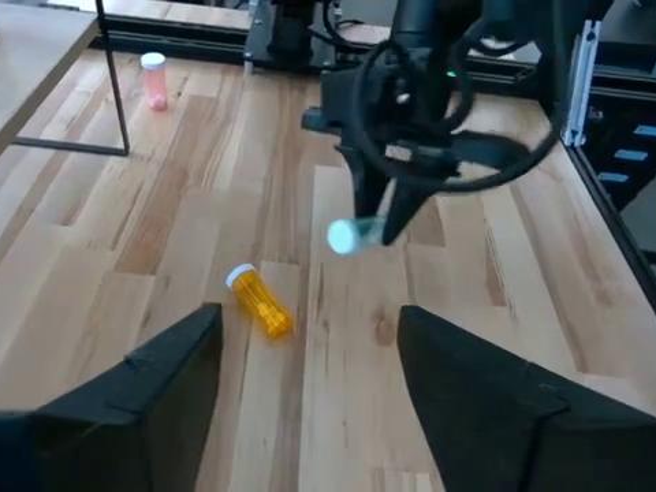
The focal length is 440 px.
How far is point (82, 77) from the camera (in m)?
0.57
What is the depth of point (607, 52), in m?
1.38
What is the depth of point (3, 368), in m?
0.31
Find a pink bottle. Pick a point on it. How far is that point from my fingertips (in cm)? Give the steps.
Where the fingertips would meet: at (320, 327), depth ≈ 11.0 cm
Pink bottle: at (153, 60), depth ≈ 49.4 cm
Ahead = object depth - fingertip depth = 49.4 - 11.0 = 38.4 cm
Right of the fingertips ≈ -15.1 cm
Down from the fingertips ≈ -23.1 cm
Total distance = sqrt(ahead^2 + right^2 + down^2) = sqrt(38.4^2 + (-15.1)^2 + (-23.1)^2) = 47.3 cm
